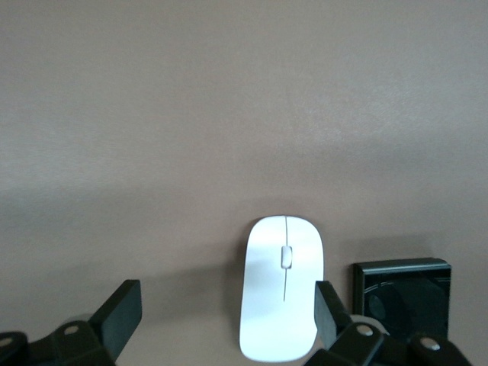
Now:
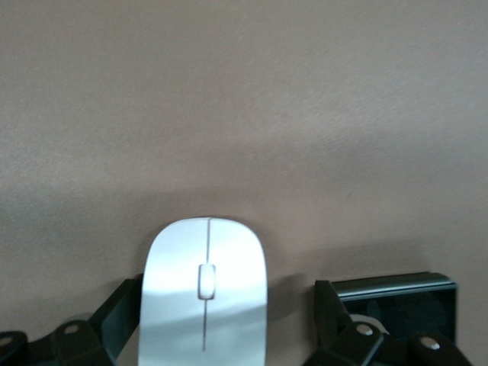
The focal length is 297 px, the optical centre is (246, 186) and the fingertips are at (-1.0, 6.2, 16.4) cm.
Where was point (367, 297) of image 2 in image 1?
[388, 272]
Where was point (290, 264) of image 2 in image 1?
[336, 249]
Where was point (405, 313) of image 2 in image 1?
[414, 284]
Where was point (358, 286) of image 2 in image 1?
[382, 265]
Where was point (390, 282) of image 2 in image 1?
[404, 263]
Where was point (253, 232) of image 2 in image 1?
[314, 226]
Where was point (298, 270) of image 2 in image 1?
[342, 253]
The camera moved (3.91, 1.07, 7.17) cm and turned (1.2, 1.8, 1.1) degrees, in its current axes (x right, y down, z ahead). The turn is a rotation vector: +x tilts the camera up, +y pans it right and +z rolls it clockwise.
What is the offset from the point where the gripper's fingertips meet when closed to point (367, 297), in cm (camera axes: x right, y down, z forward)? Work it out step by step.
Same point in image 1: (388, 272)
Lens distortion: small
Without the rotation = (388, 272) rotated by (-1.2, -1.8, -1.1) degrees = (379, 275)
Disparity in y = 275 - 297 = -22 px
Pixels from centre = 275 - 186 = 89 px
Depth = (focal length · move down - pixels from centre · move ahead) / disparity = (297 · 1.07 - 89 · 7.17) / (-22) = (317.79 - 638.13) / (-22) = -320.34 / (-22) = 14.6 cm
Right of the camera = (x - centre x) · depth / focal length = (367 - 246) · 14.6 / 297 = 5.9 cm
Down from the camera = (y - centre y) · depth / focal length = (297 - 186) · 14.6 / 297 = 5.5 cm
Offset = (right, down, depth) - fingertips = (5.9, 5.5, 14.6) - (-1.0, 6.2, 16.4) = (6.9, -0.7, -1.8) cm
Between the fingers? no
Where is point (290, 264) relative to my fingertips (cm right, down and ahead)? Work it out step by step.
Same point in image 1: (336, 249)
Lens distortion: small
Without the rotation = (336, 249) rotated by (-1.2, -1.8, -1.1) degrees = (328, 253)
Disparity in x = 328 - 290 = 38 px
Pixels from centre = 328 - 246 = 82 px
Depth = (focal length · move right - pixels from centre · move ahead) / disparity = (297 · 3.91 - 82 · 7.17) / 38 = (1161.27 - 587.94) / 38 = 573.33 / 38 = 15.1 cm
Right of the camera = (x - centre x) · depth / focal length = (290 - 246) · 15.1 / 297 = 2.2 cm
Down from the camera = (y - centre y) · depth / focal length = (264 - 186) · 15.1 / 297 = 4.0 cm
Offset = (right, down, depth) - fingertips = (2.2, 4.0, 15.1) - (-1.0, 6.2, 16.4) = (3.2, -2.2, -1.3) cm
Between the fingers? no
